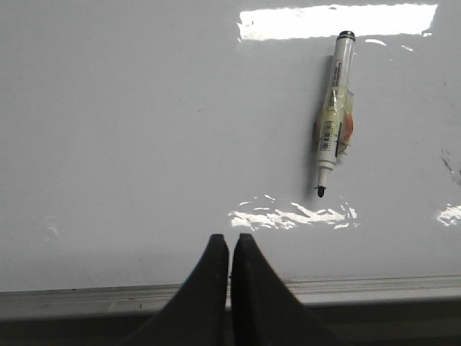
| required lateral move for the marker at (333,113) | Right. |
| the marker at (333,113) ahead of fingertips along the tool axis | 168mm. |
